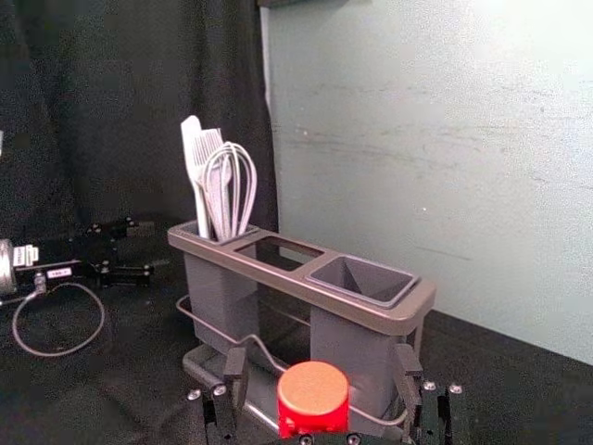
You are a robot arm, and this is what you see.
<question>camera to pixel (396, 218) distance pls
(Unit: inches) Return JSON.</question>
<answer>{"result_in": 32.5}</answer>
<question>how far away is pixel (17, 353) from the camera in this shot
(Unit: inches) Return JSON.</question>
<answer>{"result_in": 16.5}</answer>
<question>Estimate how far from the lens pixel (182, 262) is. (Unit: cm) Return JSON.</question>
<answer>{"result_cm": 63.4}</answer>
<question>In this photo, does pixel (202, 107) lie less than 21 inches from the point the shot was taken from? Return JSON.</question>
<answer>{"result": false}</answer>
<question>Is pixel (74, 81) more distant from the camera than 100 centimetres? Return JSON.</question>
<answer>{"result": false}</answer>
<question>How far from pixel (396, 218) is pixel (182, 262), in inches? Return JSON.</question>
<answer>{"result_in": 18.6}</answer>
